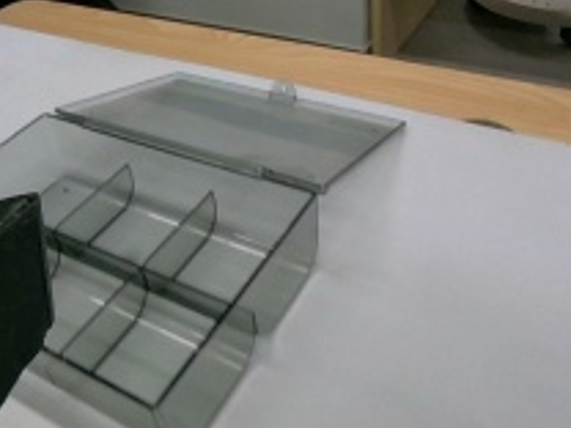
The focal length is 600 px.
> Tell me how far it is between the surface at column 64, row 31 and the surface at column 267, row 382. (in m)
0.467
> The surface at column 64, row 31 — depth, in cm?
58.3
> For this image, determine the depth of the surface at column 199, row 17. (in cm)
173.1
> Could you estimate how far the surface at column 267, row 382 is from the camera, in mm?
255
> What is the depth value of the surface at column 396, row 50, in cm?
171.3
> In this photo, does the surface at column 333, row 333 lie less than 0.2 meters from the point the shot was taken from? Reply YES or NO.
NO
